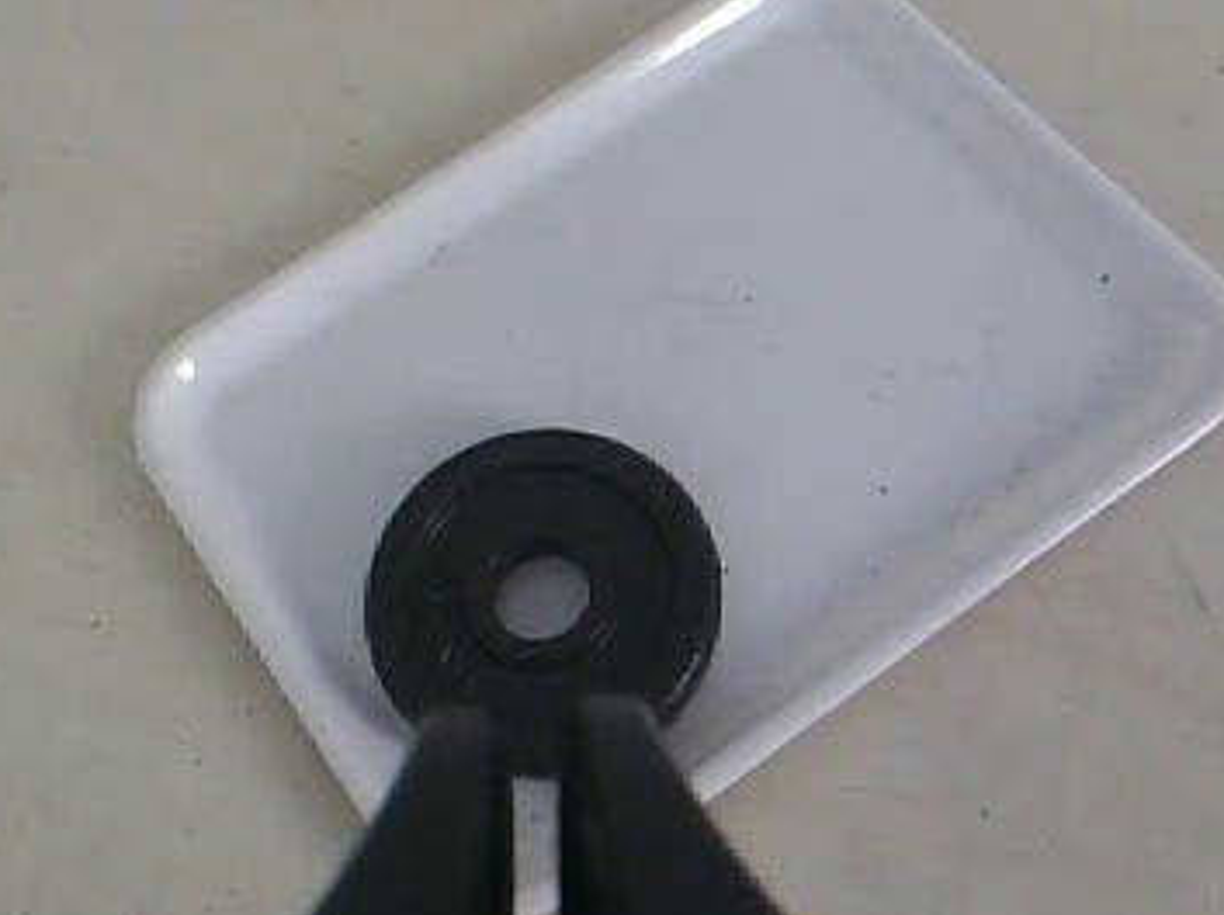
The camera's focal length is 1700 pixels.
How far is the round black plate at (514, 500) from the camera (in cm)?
46.6
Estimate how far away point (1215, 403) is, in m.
0.451
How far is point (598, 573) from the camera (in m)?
0.449
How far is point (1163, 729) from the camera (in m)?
0.421
